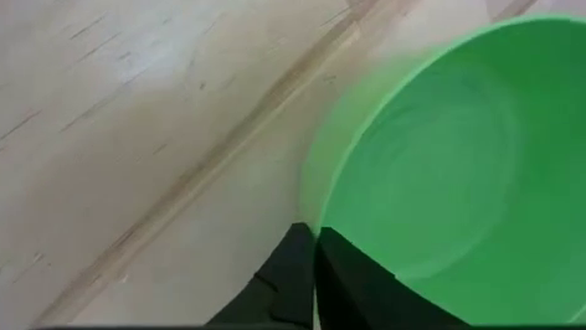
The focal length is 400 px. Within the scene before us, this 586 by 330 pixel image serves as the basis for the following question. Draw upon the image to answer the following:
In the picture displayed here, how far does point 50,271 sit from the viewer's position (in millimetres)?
111

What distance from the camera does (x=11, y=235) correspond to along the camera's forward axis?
0.104m

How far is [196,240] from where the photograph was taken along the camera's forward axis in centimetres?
13.4

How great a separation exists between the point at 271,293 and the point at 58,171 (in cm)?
7.4

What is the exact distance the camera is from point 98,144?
0.110 metres

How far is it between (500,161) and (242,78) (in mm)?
108

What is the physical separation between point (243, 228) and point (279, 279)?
0.071 meters

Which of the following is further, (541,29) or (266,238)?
(266,238)

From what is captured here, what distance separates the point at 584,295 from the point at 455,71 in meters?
0.091

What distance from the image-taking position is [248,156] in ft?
0.447

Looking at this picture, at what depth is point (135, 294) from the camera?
12.7 cm

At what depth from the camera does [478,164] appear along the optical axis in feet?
0.536

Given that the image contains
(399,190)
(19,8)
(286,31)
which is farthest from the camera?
(399,190)

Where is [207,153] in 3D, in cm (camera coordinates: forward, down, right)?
(12.8, -0.4, -2.7)

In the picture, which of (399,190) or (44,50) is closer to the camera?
(44,50)

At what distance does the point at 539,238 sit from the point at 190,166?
0.134m

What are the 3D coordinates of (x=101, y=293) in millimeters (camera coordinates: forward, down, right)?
(121, 40, -60)

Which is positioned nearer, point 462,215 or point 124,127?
point 124,127

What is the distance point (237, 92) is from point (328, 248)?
0.204 ft

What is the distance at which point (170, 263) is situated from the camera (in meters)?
0.131

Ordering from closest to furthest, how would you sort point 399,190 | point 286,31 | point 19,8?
point 19,8, point 286,31, point 399,190

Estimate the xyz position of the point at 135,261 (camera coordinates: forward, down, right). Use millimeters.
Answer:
(125, 31, -50)

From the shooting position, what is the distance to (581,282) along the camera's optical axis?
0.145 meters
